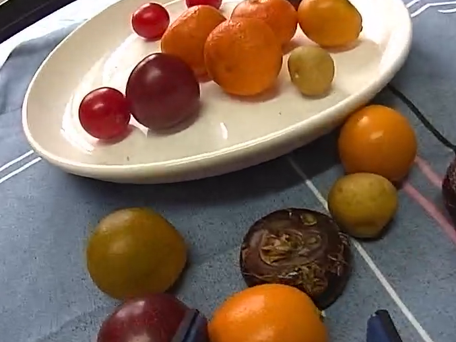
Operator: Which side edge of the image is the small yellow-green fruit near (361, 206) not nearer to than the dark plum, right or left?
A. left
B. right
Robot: A
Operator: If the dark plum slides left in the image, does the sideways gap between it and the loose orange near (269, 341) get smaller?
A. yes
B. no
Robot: B
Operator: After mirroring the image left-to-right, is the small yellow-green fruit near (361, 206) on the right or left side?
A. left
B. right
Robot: A
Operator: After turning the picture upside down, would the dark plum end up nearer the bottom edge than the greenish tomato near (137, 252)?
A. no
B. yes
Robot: A
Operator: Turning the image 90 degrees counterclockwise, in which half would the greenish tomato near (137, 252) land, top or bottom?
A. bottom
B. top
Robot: A
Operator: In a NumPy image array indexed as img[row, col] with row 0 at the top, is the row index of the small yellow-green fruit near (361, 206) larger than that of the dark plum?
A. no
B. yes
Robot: A
